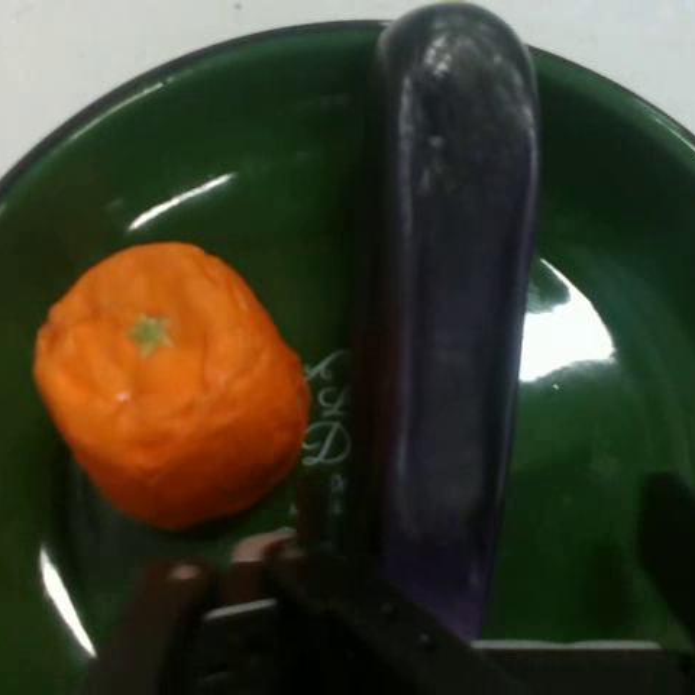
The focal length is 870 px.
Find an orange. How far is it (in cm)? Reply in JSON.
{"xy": [168, 381], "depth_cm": 18.2}
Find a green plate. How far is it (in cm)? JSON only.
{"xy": [662, 420], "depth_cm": 22.2}
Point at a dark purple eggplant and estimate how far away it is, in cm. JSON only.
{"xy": [448, 304], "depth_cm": 18.6}
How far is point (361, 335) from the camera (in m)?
0.206
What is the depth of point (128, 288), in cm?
18.9
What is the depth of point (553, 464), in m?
0.222
